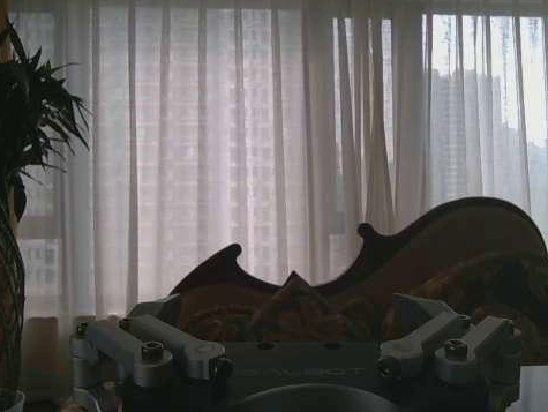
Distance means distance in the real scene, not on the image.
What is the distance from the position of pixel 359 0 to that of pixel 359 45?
0.259 m

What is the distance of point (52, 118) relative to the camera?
1.926m

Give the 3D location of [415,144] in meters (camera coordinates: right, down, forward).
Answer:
(0.802, -0.349, 2.574)

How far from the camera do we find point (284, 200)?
2.473 m

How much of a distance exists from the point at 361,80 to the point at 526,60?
0.992 metres

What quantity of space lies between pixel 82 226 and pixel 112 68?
86.2 cm

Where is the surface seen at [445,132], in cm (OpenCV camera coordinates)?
(98.0, -42.4, 259.1)

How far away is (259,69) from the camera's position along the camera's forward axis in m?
2.475

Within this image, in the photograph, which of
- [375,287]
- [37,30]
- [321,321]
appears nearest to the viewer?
[321,321]

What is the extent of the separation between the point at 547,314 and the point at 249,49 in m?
1.871

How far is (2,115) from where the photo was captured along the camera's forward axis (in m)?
1.572

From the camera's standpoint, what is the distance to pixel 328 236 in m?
2.499

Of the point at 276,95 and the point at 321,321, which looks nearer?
the point at 321,321

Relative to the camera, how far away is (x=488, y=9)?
8.602 feet

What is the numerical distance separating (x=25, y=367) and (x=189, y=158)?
4.582 feet

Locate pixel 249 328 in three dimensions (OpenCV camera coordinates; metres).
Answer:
(-0.082, 0.408, 1.521)

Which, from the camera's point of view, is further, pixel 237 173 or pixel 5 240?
pixel 237 173

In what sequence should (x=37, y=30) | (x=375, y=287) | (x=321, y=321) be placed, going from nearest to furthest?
(x=321, y=321), (x=375, y=287), (x=37, y=30)

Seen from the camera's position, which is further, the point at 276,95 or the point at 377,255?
the point at 276,95

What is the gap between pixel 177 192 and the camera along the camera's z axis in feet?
7.946

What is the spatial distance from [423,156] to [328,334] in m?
1.447

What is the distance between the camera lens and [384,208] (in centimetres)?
251.2

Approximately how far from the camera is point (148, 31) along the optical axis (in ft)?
7.926
